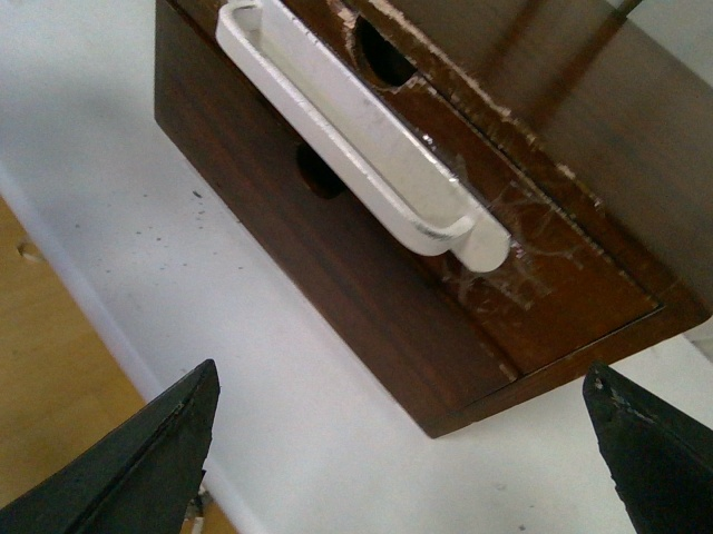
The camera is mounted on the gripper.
The arm's lateral step to align the jaws with the handle is 0.8 cm to the left.
Aiming the end effector at the handle requires, in the camera image, a move up.
The estimated depth of the handle from the camera is 22.2 cm.
